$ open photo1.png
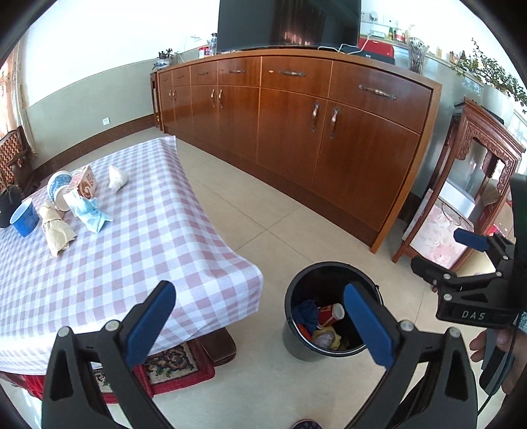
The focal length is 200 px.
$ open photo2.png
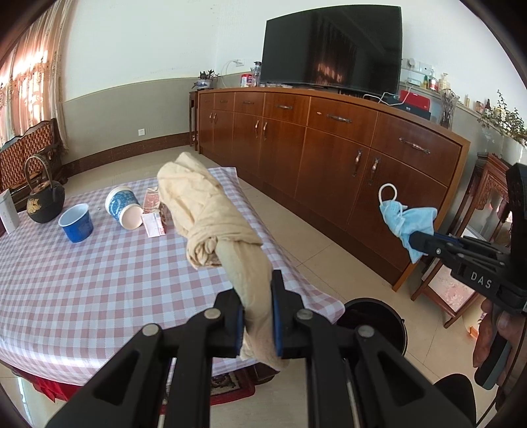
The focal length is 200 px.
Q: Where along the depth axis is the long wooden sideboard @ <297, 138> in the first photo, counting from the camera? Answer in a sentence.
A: The long wooden sideboard @ <297, 138> in the first photo sits 0.856 m from the camera.
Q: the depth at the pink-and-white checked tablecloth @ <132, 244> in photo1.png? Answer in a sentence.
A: Relative to the camera, the pink-and-white checked tablecloth @ <132, 244> in photo1.png sits at a depth of 0.220 m.
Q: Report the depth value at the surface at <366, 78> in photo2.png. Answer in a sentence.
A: The z-distance from the camera to the surface at <366, 78> in photo2.png is 0.784 m.
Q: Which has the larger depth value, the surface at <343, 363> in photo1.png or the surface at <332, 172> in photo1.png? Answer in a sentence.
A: For the surface at <343, 363> in photo1.png versus the surface at <332, 172> in photo1.png, the deeper object is the surface at <332, 172> in photo1.png.
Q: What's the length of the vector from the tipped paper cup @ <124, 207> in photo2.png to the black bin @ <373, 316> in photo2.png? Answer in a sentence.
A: As the crow flies, the tipped paper cup @ <124, 207> in photo2.png to the black bin @ <373, 316> in photo2.png is 0.712 m.
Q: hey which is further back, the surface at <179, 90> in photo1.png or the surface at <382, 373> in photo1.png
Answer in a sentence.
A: When the surface at <179, 90> in photo1.png and the surface at <382, 373> in photo1.png are compared by camera distance, the farther is the surface at <179, 90> in photo1.png.
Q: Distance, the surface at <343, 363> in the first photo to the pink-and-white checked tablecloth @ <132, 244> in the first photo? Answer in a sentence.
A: The pink-and-white checked tablecloth @ <132, 244> in the first photo lies at a distance from the surface at <343, 363> in the first photo of about 0.643 m.
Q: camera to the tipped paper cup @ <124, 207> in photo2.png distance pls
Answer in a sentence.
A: The camera is separated from the tipped paper cup @ <124, 207> in photo2.png by 0.315 m.
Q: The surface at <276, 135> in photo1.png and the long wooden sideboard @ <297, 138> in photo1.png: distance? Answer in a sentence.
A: In the real scene, the surface at <276, 135> in photo1.png and the long wooden sideboard @ <297, 138> in photo1.png are separated by 0.125 m, point to point.
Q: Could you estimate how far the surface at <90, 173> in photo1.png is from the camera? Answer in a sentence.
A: The camera is separated from the surface at <90, 173> in photo1.png by 0.301 m.
